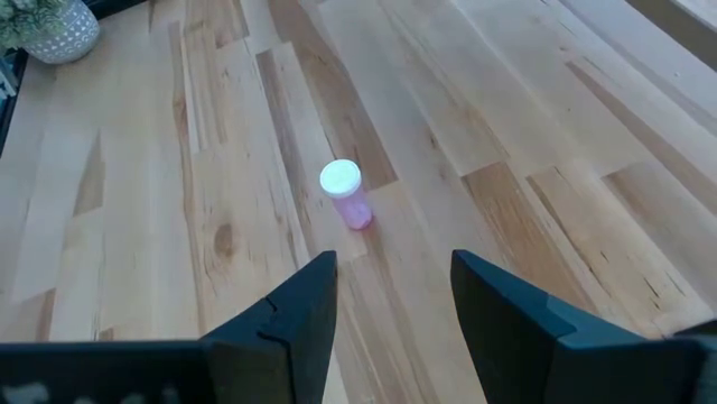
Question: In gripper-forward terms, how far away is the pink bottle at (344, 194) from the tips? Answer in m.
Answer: About 0.124 m.

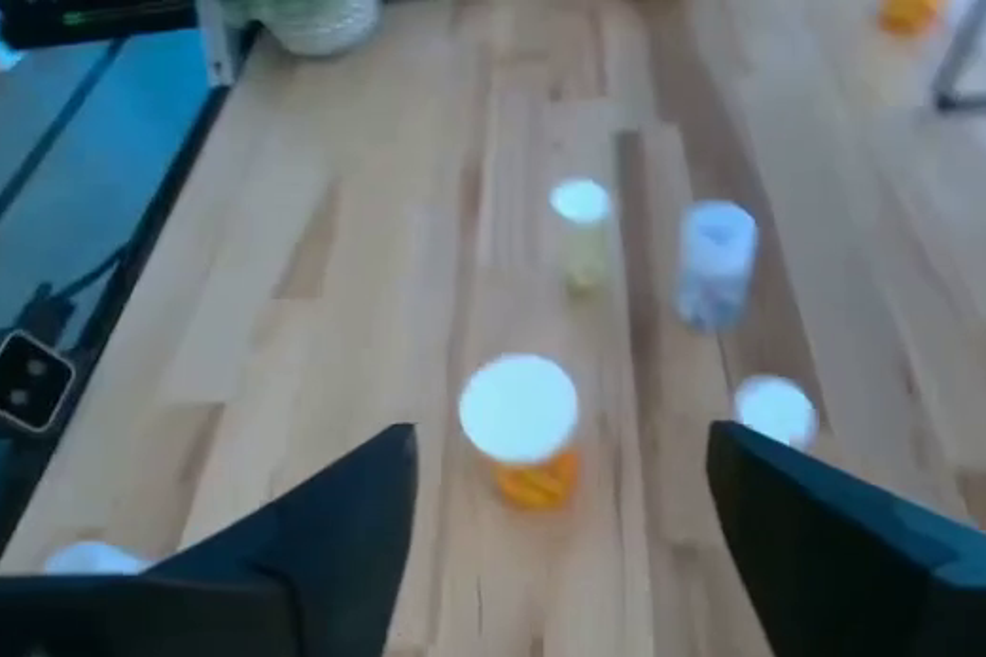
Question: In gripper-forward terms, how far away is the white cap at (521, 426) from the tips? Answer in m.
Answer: About 0.109 m.

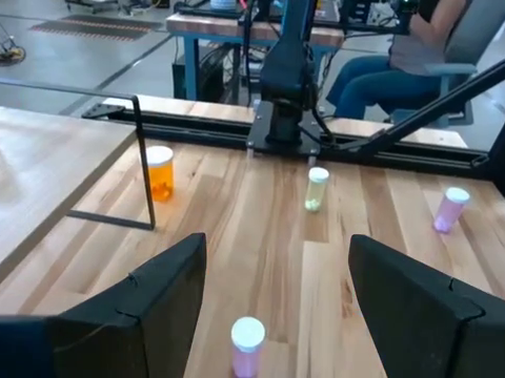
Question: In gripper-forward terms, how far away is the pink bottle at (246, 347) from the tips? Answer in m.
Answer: About 0.107 m.

